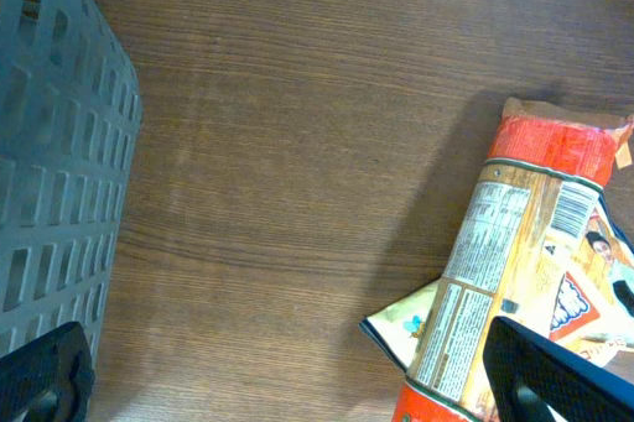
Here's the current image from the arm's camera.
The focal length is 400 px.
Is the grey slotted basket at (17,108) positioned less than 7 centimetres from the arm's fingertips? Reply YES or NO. NO
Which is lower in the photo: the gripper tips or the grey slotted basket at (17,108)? the gripper tips
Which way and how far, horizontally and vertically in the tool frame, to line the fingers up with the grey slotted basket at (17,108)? left 12.1 centimetres; up 3.1 centimetres
